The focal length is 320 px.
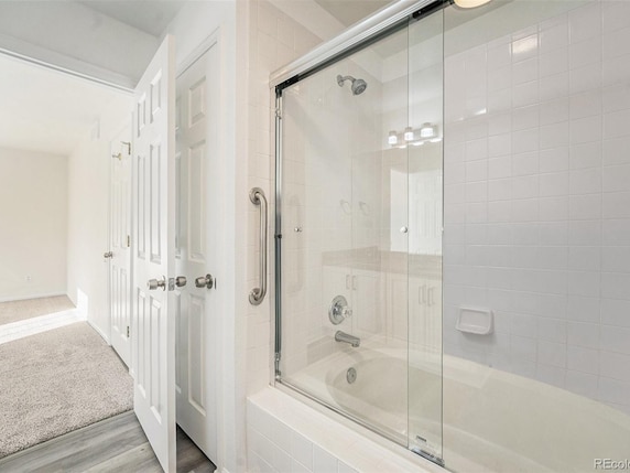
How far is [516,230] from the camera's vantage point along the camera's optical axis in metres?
1.78

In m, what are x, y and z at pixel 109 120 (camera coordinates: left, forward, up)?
(2.05, 3.13, 1.15)

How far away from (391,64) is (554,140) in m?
0.97

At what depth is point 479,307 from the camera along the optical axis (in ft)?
6.20

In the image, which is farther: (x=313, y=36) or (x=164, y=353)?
(x=313, y=36)

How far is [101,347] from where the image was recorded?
303 centimetres

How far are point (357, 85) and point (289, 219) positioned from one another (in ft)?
2.55

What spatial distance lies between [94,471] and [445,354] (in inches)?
77.3

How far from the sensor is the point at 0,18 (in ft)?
5.03

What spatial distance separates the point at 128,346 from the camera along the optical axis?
2598 millimetres

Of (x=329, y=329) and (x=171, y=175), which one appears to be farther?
(x=329, y=329)

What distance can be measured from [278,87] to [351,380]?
1521mm

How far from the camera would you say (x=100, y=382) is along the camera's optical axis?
238cm

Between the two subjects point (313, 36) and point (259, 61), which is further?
point (313, 36)

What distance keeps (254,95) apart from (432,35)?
2.61ft

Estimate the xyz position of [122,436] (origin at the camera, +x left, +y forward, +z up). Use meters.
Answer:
(1.10, 1.80, -1.14)

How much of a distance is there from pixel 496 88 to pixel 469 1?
26.1 inches

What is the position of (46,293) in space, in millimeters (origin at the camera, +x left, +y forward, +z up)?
(4531, 5291, -966)

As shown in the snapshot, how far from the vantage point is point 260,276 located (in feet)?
4.94

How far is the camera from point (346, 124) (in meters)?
1.75

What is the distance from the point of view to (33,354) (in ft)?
9.32
